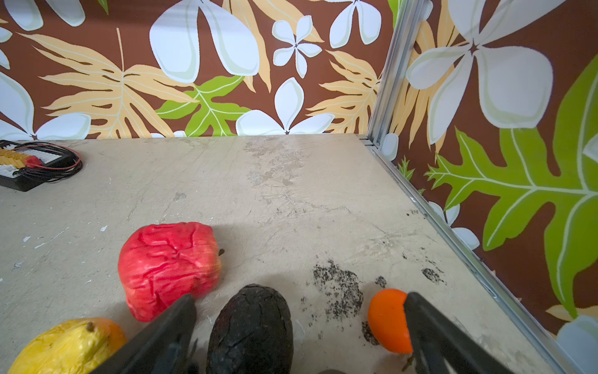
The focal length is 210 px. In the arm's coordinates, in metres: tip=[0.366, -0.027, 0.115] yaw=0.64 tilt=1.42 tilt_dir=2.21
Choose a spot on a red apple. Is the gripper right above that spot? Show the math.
Red apple: pixel (169, 265)
Where the gripper would land: (293, 360)
Gap right in the image ≈ -0.091 m
Gap up in the image ≈ 0.043 m
Image right, in the arm's axes = (cos(yaw), sin(yaw)) = (cos(0.64), sin(0.64)) = (0.802, 0.597)
Image up, in the arm's axes = (-sin(yaw), cos(yaw)) = (-0.597, 0.802)
Move = gap right × image right + gap up × image up = -0.091 × (0.802, 0.597) + 0.043 × (-0.597, 0.802) = (-0.099, -0.020) m
New position = tip + move = (0.366, -0.027) + (-0.099, -0.020) = (0.267, -0.047) m
Length of the move = √((-0.099)² + (-0.020)²) = 0.101 m
Lined up (within 0.02 m)? 0.101 ≥ 0.02, so no
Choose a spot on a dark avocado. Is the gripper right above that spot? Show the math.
Dark avocado: pixel (250, 331)
Where the gripper would land: (293, 360)
Gap right in the image ≈ -0.026 m
Gap up in the image ≈ 0.008 m
Image right, in the arm's axes = (cos(yaw), sin(yaw)) = (cos(0.64), sin(0.64)) = (0.802, 0.597)
Image up, in the arm's axes = (-sin(yaw), cos(yaw)) = (-0.597, 0.802)
Move = gap right × image right + gap up × image up = -0.026 × (0.802, 0.597) + 0.008 × (-0.597, 0.802) = (-0.026, -0.009) m
New position = tip + move = (0.366, -0.027) + (-0.026, -0.009) = (0.340, -0.036) m
Length of the move = √((-0.026)² + (-0.009)²) = 0.028 m
Lined up (within 0.02 m)? 0.028 ≥ 0.02, so no
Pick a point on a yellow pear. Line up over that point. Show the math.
Yellow pear: pixel (64, 346)
Where the gripper would land: (293, 360)
Gap right in the image ≈ -0.129 m
Gap up in the image ≈ -0.002 m
Image right, in the arm's axes = (cos(yaw), sin(yaw)) = (cos(0.64), sin(0.64)) = (0.802, 0.597)
Image up, in the arm's axes = (-sin(yaw), cos(yaw)) = (-0.597, 0.802)
Move = gap right × image right + gap up × image up = -0.129 × (0.802, 0.597) + (-0.002) × (-0.597, 0.802) = (-0.102, -0.079) m
New position = tip + move = (0.366, -0.027) + (-0.102, -0.079) = (0.264, -0.106) m
Length of the move = √((-0.102)² + (-0.079)²) = 0.129 m
Lined up before the move (within 0.02 m)? 0.129 ≥ 0.02, so no
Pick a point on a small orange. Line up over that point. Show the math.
Small orange: pixel (388, 320)
Where the gripper would land: (293, 360)
Gap right in the image ≈ 0.074 m
Gap up in the image ≈ 0.029 m
Image right, in the arm's axes = (cos(yaw), sin(yaw)) = (cos(0.64), sin(0.64)) = (0.802, 0.597)
Image up, in the arm's axes = (-sin(yaw), cos(yaw)) = (-0.597, 0.802)
Move = gap right × image right + gap up × image up = 0.074 × (0.802, 0.597) + 0.029 × (-0.597, 0.802) = (0.042, 0.067) m
New position = tip + move = (0.366, -0.027) + (0.042, 0.067) = (0.408, 0.040) m
Length of the move = √(0.042² + 0.067²) = 0.079 m
Lined up before the move (within 0.02 m)? 0.079 ≥ 0.02, so no
